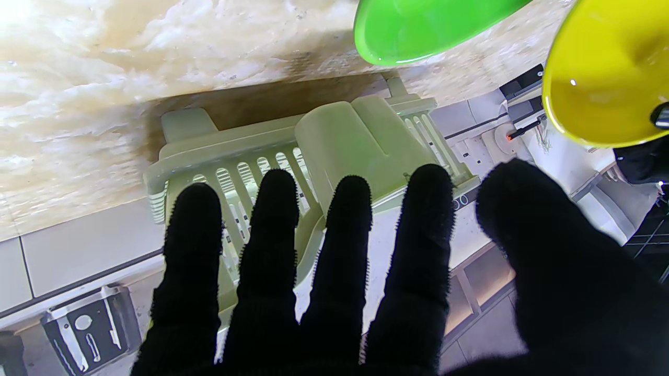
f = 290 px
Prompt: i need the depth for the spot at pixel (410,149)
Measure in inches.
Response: ~10.5 in

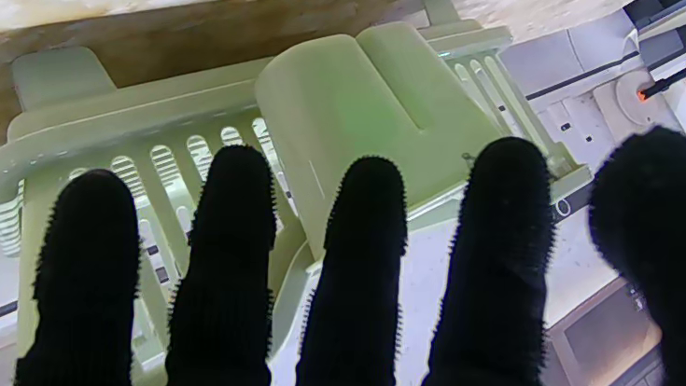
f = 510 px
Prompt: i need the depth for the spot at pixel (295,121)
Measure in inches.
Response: ~9.3 in

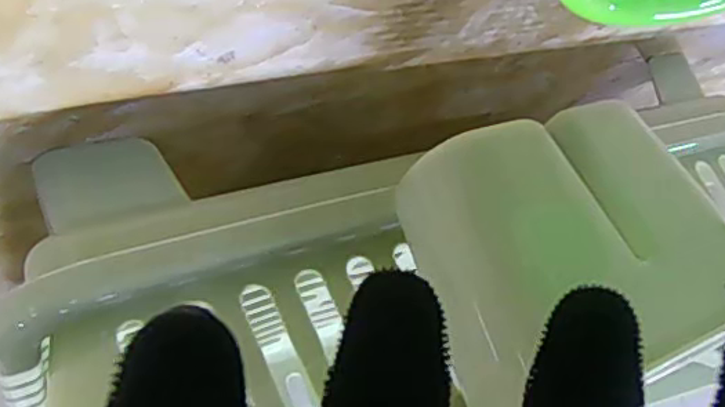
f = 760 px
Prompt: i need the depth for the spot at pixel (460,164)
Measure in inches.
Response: ~9.7 in

